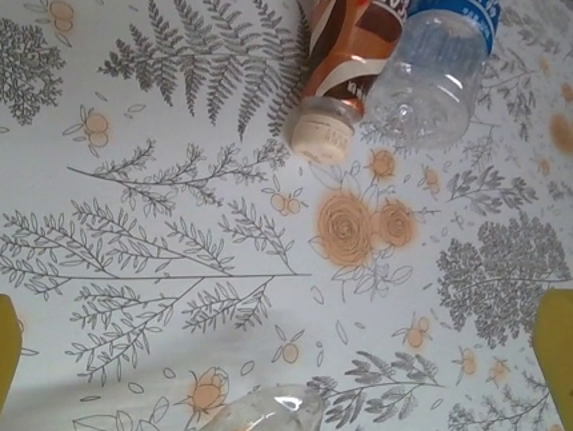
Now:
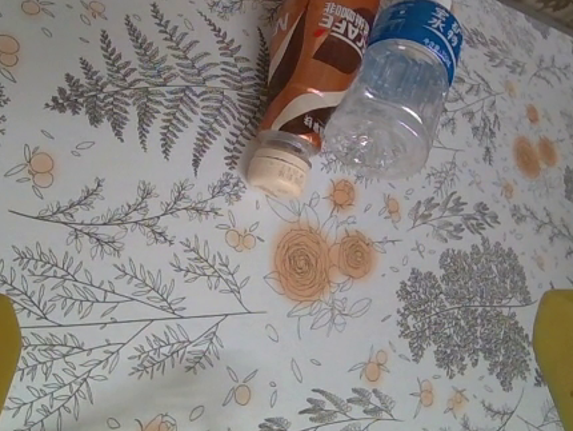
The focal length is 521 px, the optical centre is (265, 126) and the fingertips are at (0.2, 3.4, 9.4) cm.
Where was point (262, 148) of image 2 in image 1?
[306, 114]
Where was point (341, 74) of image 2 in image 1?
[383, 42]
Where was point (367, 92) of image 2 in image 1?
[405, 64]
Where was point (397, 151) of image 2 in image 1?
[438, 120]
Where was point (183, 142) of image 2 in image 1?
[228, 108]
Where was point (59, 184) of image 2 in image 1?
[113, 144]
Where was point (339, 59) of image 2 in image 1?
[380, 27]
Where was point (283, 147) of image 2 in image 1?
[327, 112]
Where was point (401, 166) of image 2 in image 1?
[441, 136]
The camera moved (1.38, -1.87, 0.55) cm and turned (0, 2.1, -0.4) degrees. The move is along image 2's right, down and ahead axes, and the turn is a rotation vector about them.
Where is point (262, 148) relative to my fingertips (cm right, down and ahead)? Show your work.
Match in image 1: (306, 114)
Lens distortion: small
Without the rotation = (306, 114) rotated by (0, -2.1, 0.4) degrees = (287, 114)
Disparity in y = 114 - 148 = -34 px
Pixels from centre = 114 - 126 = -12 px
Depth = (focal length × move down - pixels from centre × move ahead) / disparity = (521 × (-1.87) - (-12) × 0.55) / (-34) = (-974.27 - (-6.6)) / (-34) = -967.67 / (-34) = 28.5 cm
Right of the camera = (x - centre x) × depth / focal length = (262 - 265) × 28.5 / 521 = -0.2 cm
Down from the camera = (y - centre y) × depth / focal length = (148 - 126) × 28.5 / 521 = 1.2 cm
Offset = (right, down, depth) - fingertips = (-0.2, 1.2, 28.5) - (0.2, 3.4, 9.4) = (-0.4, -2.2, 19.1) cm
Would the fingertips close on that exact spot? no
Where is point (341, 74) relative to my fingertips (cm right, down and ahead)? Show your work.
Match in image 1: (383, 42)
Lens distortion: small
Without the rotation = (383, 42) rotated by (0, -2.1, 0.4) degrees = (364, 43)
Disparity in y = 43 - 74 = -31 px
Pixels from centre = 43 - 126 = -83 px
Depth = (focal length × move down - pixels from centre × move ahead) / disparity = (521 × (-1.87) - (-83) × 0.55) / (-31) = (-974.27 - (-45.65)) / (-31) = -928.62 / (-31) = 30.0 cm
Right of the camera = (x - centre x) × depth / focal length = (341 - 265) × 30.0 / 521 = 4.4 cm
Down from the camera = (y - centre y) × depth / focal length = (74 - 126) × 30.0 / 521 = -3.0 cm
Offset = (right, down, depth) - fingertips = (4.4, -3.0, 30.0) - (0.2, 3.4, 9.4) = (4.2, -6.4, 20.6) cm
Would the fingertips close on that exact spot? no
